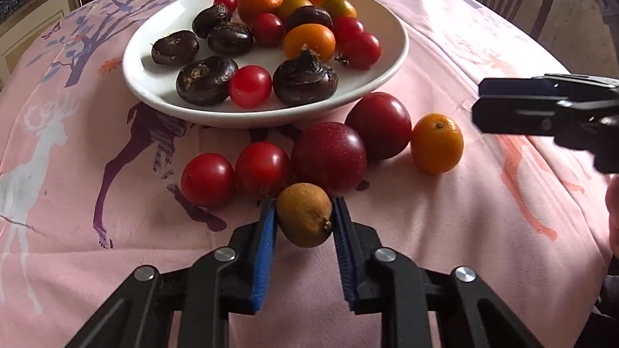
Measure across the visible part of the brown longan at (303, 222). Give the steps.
Real span ≈ 3.0 cm
Edges: (303, 182), (303, 248)
Apparent span = 248 - 182 = 66 px
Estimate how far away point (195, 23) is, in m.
0.22
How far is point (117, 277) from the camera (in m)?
0.11
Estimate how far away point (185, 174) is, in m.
0.13
